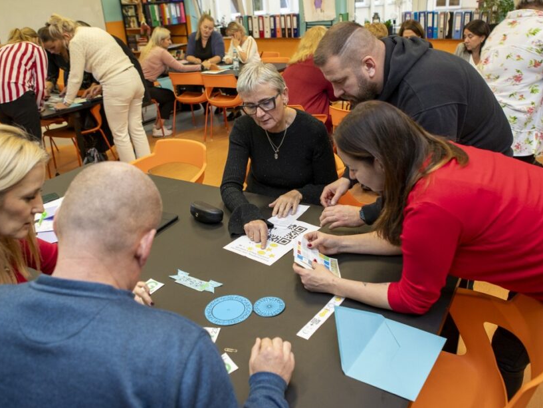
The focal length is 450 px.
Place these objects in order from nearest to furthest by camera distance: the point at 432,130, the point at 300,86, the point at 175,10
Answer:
the point at 432,130, the point at 300,86, the point at 175,10

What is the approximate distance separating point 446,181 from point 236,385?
708 millimetres

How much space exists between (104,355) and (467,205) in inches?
34.6

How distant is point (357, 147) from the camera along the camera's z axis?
3.99 ft

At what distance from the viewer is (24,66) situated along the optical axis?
378 cm

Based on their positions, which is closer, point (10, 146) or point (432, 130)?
point (10, 146)

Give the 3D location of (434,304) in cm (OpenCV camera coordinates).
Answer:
(47, 29, 131)

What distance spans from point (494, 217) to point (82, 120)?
4.42 meters

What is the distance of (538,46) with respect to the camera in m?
2.19

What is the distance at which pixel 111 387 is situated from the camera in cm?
71

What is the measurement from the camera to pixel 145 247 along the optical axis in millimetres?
867

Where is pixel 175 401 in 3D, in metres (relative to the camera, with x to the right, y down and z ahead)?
(-0.15, 0.32, 0.73)

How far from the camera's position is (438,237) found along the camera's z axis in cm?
112

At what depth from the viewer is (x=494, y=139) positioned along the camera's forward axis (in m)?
1.82

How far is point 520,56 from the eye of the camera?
88.6 inches

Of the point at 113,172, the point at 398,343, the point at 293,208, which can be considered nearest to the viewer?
the point at 113,172

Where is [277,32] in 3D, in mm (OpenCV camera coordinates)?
(100, -2802, 7473)

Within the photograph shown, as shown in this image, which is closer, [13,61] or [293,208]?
[293,208]

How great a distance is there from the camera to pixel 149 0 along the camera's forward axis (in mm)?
7655

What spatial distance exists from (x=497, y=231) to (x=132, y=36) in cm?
774

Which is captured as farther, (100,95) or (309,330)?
(100,95)

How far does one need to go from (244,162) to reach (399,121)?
43.1 inches

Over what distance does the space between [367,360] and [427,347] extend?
0.53 feet
